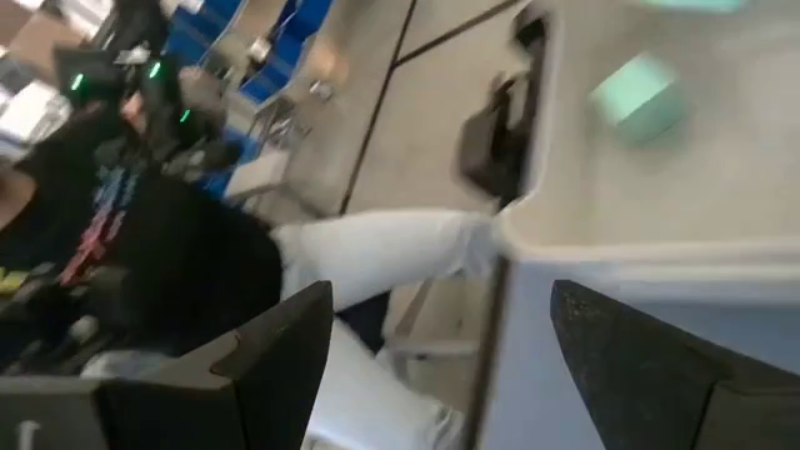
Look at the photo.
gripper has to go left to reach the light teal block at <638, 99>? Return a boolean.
false
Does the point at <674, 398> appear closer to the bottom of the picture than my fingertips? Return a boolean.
true
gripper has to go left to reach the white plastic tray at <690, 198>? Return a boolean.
false
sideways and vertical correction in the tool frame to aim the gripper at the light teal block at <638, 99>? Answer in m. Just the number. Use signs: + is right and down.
0.114, -0.044
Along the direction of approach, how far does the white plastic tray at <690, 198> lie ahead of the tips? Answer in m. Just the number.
0.097
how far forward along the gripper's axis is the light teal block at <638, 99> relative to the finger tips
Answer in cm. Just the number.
12.7
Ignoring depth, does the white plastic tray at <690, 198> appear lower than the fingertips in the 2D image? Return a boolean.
false
